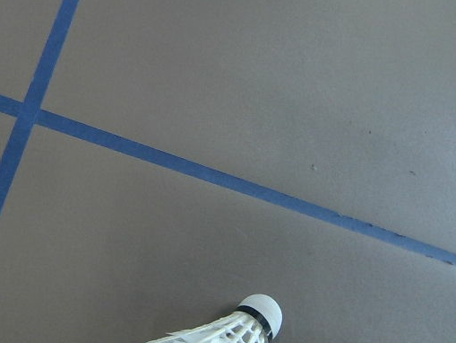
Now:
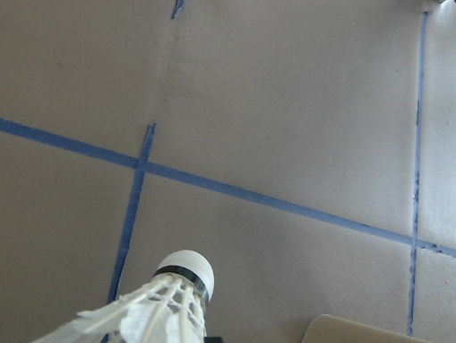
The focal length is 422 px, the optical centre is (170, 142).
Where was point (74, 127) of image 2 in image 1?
[433, 232]
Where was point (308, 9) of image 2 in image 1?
out of view
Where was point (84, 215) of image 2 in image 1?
[455, 323]
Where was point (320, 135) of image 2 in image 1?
out of view
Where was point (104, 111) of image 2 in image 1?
[451, 215]
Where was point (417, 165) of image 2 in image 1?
out of view
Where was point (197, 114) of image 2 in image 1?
out of view
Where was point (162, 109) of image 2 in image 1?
out of view
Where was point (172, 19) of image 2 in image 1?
out of view
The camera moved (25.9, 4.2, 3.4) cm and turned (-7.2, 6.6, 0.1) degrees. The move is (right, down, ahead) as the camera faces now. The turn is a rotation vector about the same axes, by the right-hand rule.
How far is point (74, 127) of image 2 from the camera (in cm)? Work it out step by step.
Same point in image 1: (433, 232)
Lens distortion: small
Without the rotation = (433, 232) rotated by (7.2, -6.6, -0.1) degrees = (366, 174)
Parallax in x = 366 - 74 = 292 px
Pixels from centre = 366 - 170 = 196 px
Depth = (focal length * move right - pixels from centre * move ahead) / parallax = (422 * 25.9 - 196 * 3.4) / 292 = (10929.8 - 666.4) / 292 = 10263.4 / 292 = 35.1 cm
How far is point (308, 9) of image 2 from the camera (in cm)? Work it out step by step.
Same point in image 1: out of view, so can't triangulate
Estimated depth ~ 50.6 cm
